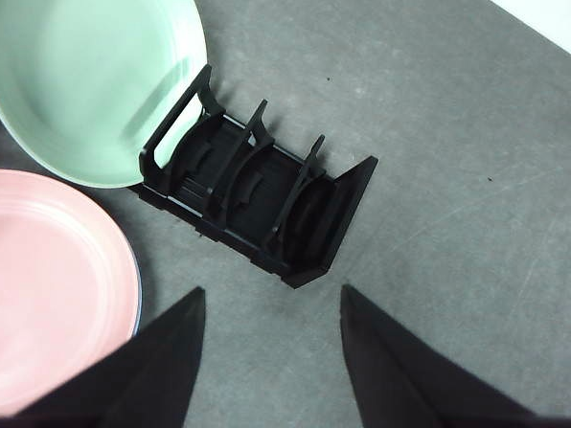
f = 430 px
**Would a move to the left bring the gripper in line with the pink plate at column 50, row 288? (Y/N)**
Y

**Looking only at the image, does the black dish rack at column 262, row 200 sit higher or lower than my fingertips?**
higher

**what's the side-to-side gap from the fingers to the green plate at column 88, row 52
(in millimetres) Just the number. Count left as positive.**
143

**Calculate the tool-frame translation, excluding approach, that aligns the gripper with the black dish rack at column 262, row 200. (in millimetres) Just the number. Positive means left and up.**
(9, -82)

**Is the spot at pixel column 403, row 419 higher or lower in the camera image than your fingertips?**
lower

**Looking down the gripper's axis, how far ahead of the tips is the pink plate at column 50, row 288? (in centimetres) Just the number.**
18.5

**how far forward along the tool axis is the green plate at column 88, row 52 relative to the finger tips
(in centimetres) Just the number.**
25.2

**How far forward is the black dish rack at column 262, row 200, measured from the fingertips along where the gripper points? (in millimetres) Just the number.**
282

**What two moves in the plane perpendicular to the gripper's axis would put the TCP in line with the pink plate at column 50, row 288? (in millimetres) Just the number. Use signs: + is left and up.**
(173, -117)

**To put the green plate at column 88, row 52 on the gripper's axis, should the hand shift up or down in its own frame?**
up

